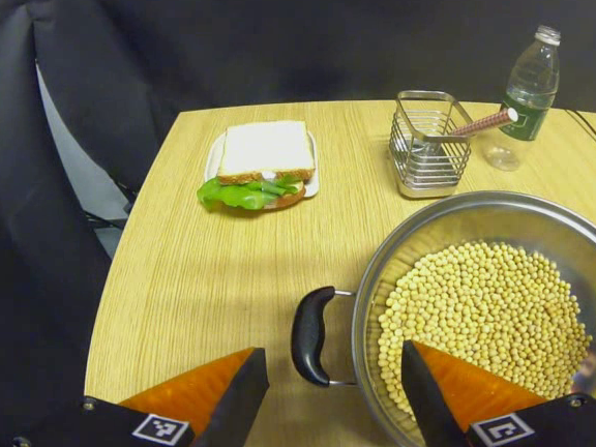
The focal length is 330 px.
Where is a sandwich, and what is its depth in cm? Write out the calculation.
Location: (266, 169)
Opposite edges: (219, 165), (315, 165)
Size in pixels = 315 - 219 = 96 px
Actual size ≈ 9.0 cm
Distance = focal length * actual size / size in pixels = 330 * 9.0 / 96 = 30.9 cm
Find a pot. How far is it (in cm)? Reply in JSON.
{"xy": [523, 220], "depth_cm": 26.2}
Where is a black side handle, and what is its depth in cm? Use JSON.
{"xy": [307, 327], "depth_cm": 18.2}
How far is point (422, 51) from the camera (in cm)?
50.7
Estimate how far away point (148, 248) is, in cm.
28.2
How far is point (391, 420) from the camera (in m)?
0.134
